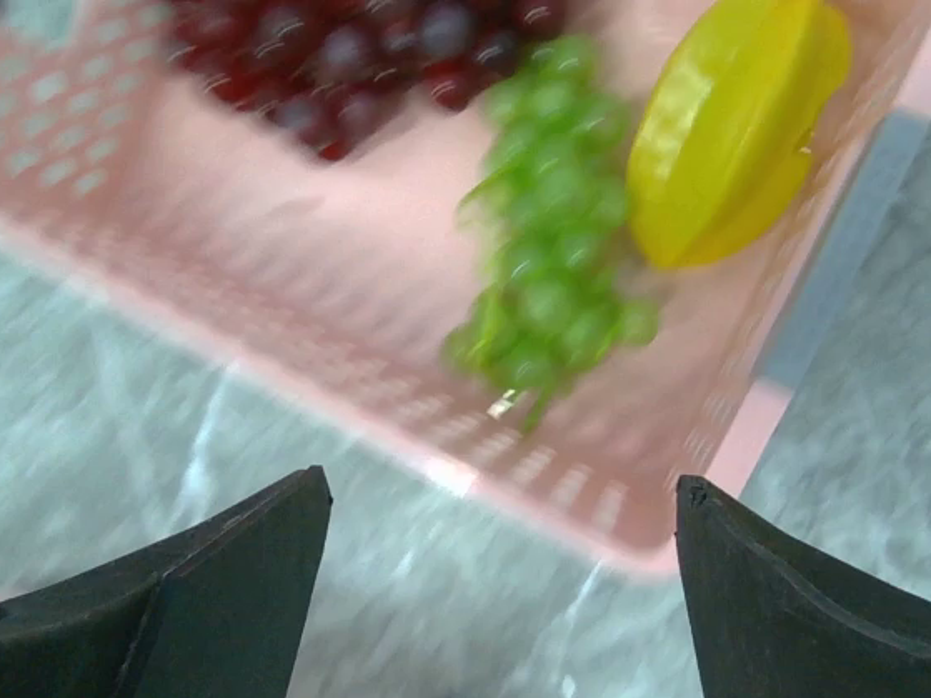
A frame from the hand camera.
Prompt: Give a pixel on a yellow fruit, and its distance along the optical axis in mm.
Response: (x=738, y=125), 226 mm

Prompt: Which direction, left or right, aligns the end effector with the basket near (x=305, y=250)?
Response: From the hand's current position, the basket near (x=305, y=250) is to the left.

